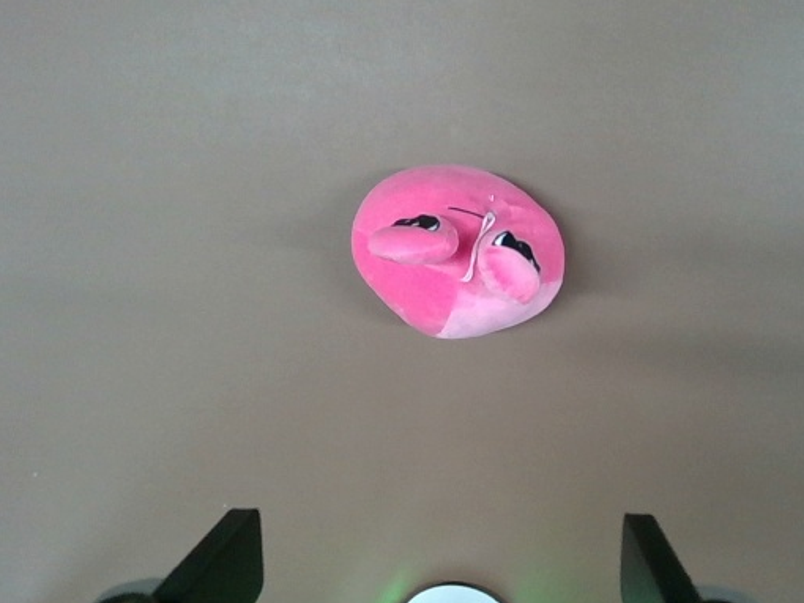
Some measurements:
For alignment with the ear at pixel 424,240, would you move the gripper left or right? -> left
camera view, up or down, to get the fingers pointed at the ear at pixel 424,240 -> up
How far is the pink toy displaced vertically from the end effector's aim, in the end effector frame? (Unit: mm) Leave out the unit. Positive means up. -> +90
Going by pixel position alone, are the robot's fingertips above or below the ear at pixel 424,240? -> below
